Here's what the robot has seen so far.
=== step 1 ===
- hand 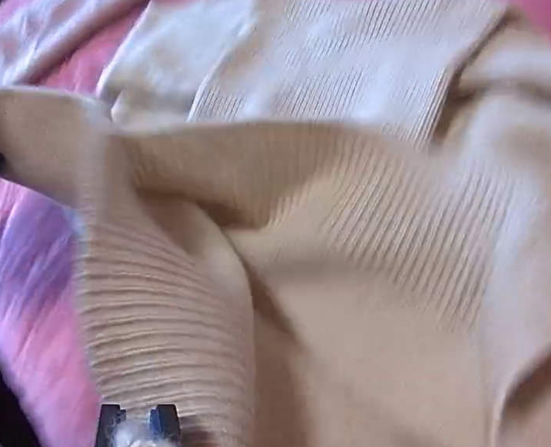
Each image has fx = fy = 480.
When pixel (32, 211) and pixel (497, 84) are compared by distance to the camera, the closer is pixel (497, 84).
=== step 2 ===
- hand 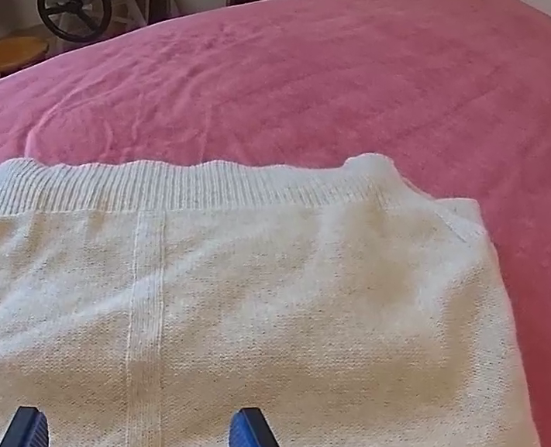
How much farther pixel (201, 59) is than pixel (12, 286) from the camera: 32.8 centimetres.
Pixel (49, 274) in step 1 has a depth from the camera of 32.3 centimetres.
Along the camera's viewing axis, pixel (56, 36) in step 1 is 49.4 centimetres out.
